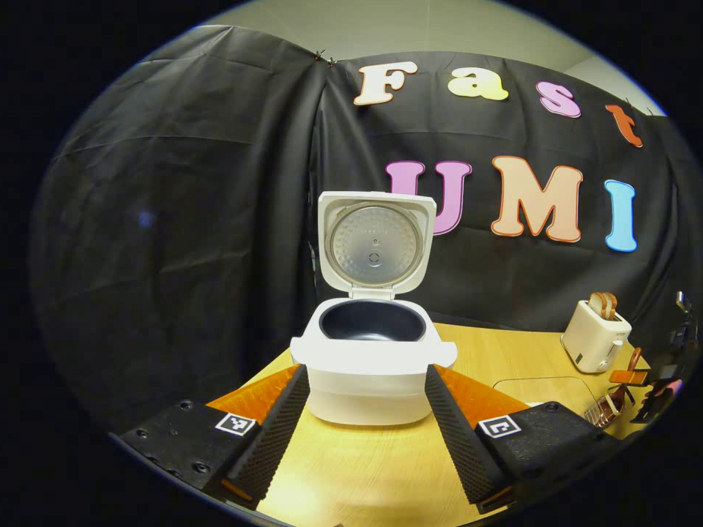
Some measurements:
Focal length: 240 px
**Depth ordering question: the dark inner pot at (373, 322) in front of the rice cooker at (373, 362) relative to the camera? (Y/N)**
N

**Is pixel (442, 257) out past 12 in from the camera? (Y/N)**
Y

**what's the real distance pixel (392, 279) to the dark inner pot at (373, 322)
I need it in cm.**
about 10.7 cm

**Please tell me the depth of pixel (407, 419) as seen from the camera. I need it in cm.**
about 26.1 cm

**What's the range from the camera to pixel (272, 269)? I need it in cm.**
about 74.8 cm

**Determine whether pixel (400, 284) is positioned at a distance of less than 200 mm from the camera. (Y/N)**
N

